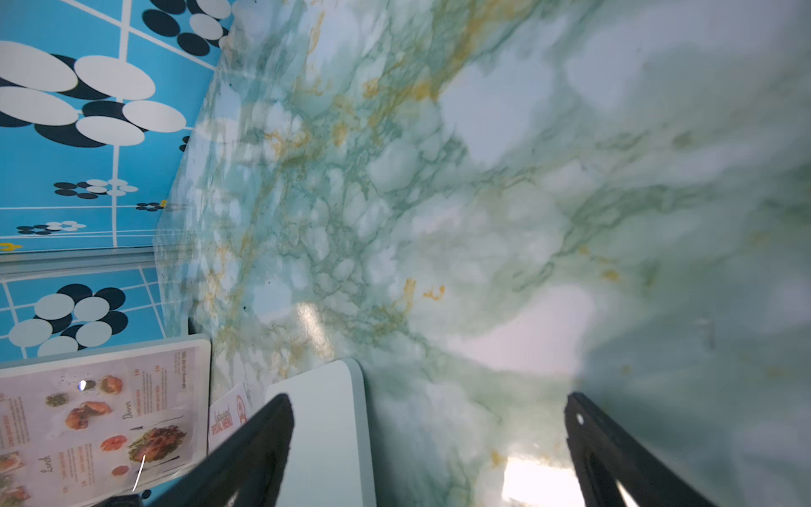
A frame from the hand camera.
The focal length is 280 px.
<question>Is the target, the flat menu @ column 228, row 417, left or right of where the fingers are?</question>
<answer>Left</answer>
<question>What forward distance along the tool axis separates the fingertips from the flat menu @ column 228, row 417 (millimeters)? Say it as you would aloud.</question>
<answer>One hundred fifty-eight millimetres</answer>
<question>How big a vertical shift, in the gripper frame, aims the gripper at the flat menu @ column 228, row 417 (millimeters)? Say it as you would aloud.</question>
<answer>Two hundred thirty-nine millimetres down</answer>
